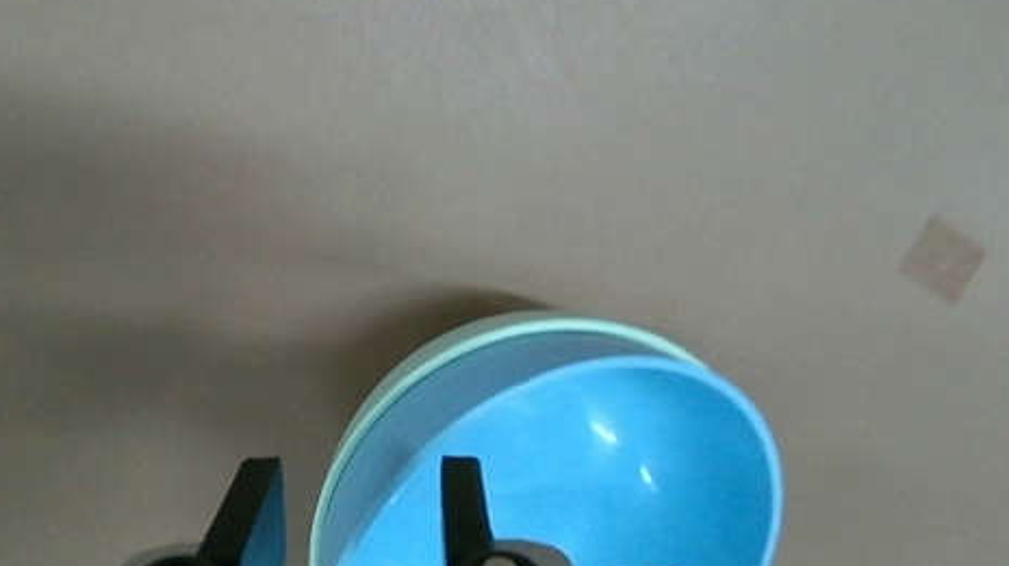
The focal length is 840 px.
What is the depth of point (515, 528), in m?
0.257
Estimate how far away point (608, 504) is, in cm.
25.5
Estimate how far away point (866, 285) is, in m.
0.287
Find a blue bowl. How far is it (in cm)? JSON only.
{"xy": [628, 458], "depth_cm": 25.4}
